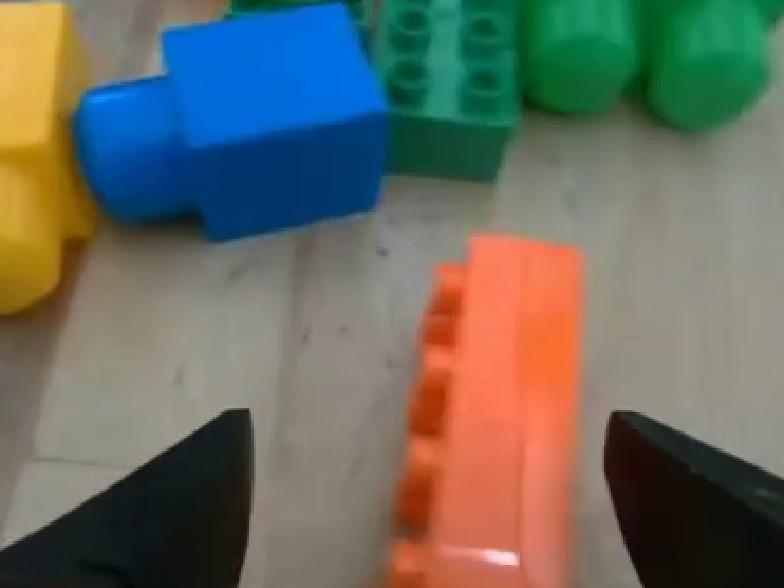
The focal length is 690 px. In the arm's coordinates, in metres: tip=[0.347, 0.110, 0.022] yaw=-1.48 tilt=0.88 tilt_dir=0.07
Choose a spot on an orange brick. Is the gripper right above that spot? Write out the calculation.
Orange brick: at (495, 447)
Going straight down, the gripper lands at: (437, 439)
Offset right in the picture ≈ 0.009 m
Offset up in the picture ≈ -0.002 m
Picture right, in the arm's axes = (cos(yaw), sin(yaw)) = (cos(-1.48), sin(-1.48)) = (0.091, -0.996)
Picture up, in the arm's axes = (-sin(yaw), cos(yaw)) = (0.996, 0.091)
Move = offset right × picture right + offset up × picture up = 0.009 × (0.091, -0.996) + (-0.002) × (0.996, 0.091) = (-0.001, -0.009) m
Goal = tip + move = (0.347, 0.110) + (-0.001, -0.009) = (0.346, 0.101) m
Length of the move = √((-0.001)² + (-0.009)²) = 0.009 m
Lined up (within 0.02 m)? 0.009 < 0.02, so yes
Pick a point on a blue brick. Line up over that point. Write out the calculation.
Blue brick: at (254, 119)
Going straight down, the gripper lands at: (437, 439)
Offset right in the picture ≈ -0.033 m
Offset up in the picture ≈ 0.058 m
Picture right, in the arm's axes = (cos(yaw), sin(yaw)) = (cos(-1.48), sin(-1.48)) = (0.091, -0.996)
Picture up, in the arm's axes = (-sin(yaw), cos(yaw)) = (0.996, 0.091)
Move = offset right × picture right + offset up × picture up = -0.033 × (0.091, -0.996) + 0.058 × (0.996, 0.091) = (0.055, 0.038) m
Goal = tip + move = (0.347, 0.110) + (0.055, 0.038) = (0.402, 0.148) m
Length of the move = √(0.055² + 0.038²) = 0.067 m
Lined up already (within 0.02 m)? 0.067 ≥ 0.02, so no
